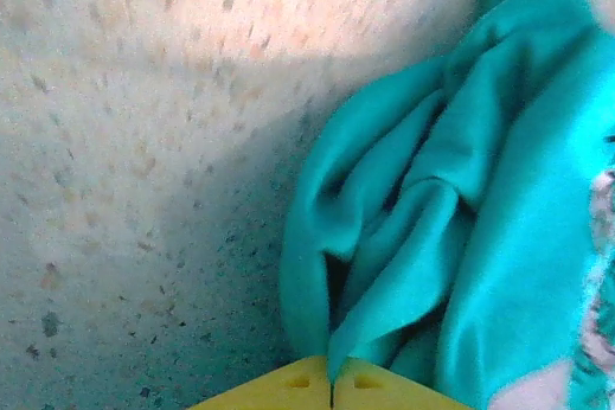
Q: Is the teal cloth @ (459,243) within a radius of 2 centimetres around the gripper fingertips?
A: No
